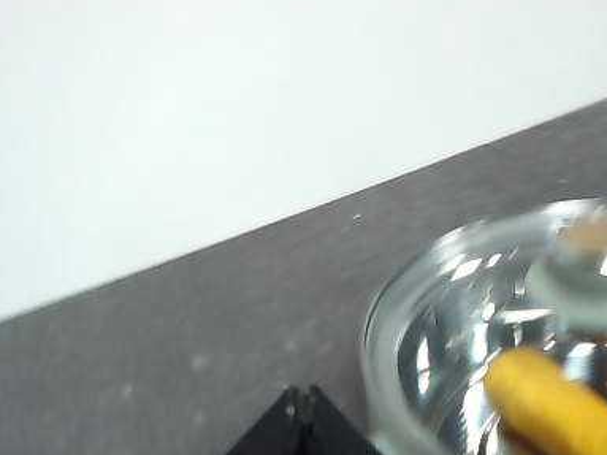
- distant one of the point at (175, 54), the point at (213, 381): point at (175, 54)
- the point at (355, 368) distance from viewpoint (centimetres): 57.8
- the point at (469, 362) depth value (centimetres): 44.2
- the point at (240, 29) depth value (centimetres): 72.7
